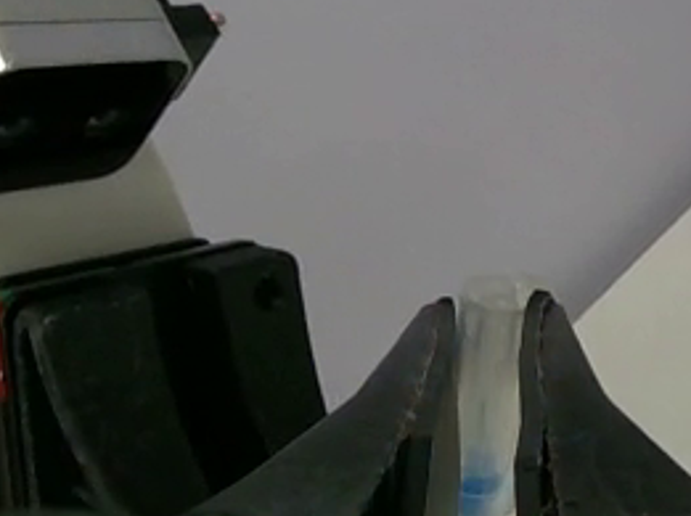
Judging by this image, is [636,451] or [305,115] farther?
[305,115]

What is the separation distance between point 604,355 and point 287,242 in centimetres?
20.9

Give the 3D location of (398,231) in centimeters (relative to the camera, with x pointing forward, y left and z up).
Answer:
(68.0, -3.5, 1.7)

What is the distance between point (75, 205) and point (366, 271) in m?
0.465

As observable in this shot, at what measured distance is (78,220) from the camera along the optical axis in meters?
0.227

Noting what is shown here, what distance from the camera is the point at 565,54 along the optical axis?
0.653m

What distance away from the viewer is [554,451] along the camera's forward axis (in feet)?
0.305

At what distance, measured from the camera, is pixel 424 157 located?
2.181 feet

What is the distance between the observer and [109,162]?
23.0cm

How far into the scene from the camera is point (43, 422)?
20.5cm

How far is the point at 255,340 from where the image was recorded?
0.224 m

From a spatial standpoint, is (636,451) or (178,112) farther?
(178,112)

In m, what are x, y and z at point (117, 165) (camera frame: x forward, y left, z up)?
(0.232, 0.047, 0.020)

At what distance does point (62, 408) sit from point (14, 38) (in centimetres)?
6.6

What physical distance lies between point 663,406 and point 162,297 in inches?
15.74

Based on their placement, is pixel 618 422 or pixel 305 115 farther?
pixel 305 115

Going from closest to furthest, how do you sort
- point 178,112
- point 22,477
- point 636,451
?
point 636,451 → point 22,477 → point 178,112

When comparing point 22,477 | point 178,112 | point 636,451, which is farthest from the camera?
point 178,112

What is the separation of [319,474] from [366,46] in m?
0.563

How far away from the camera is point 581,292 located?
2.342 feet

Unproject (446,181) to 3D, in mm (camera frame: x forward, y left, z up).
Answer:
(673, -65, 49)

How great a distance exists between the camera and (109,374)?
0.205 meters

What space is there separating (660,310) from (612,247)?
0.102 metres
